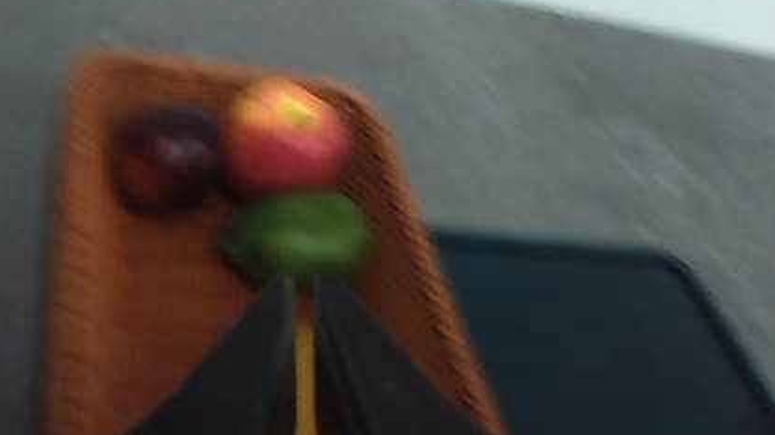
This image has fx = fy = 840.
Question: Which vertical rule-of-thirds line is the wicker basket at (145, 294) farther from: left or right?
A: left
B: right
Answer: B

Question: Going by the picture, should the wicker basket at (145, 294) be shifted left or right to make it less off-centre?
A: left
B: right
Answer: B

